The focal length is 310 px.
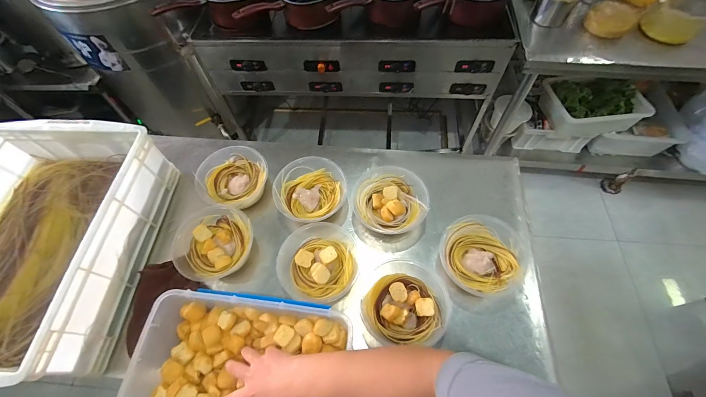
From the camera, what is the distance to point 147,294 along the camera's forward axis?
675 millimetres

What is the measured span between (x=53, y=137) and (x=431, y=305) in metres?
0.933

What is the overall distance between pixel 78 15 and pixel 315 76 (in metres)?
0.958

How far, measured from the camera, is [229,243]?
69.5 centimetres

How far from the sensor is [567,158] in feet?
5.155

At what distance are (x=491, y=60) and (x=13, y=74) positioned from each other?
8.103 ft

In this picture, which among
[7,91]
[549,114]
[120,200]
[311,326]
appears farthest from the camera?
[7,91]

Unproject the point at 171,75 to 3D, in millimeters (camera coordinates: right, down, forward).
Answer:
(-888, -601, 1500)

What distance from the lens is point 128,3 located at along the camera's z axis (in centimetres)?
127.2

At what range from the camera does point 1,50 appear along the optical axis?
163.2 cm

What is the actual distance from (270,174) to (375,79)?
71.8cm

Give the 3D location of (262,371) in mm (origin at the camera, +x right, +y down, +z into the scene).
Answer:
(-142, 272, 482)

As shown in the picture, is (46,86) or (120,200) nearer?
(120,200)

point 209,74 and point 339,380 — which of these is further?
point 209,74

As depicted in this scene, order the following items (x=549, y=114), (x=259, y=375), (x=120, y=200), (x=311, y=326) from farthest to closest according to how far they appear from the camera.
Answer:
(x=549, y=114), (x=120, y=200), (x=311, y=326), (x=259, y=375)

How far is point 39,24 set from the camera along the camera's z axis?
149.8 cm

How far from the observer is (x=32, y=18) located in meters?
1.474

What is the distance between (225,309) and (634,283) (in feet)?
5.797

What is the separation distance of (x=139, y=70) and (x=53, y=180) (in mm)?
874

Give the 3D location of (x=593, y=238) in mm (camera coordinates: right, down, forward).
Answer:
(1180, 198, 1513)

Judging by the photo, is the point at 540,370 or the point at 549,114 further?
the point at 549,114

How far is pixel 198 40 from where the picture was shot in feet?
3.844

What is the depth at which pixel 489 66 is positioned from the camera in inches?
46.35
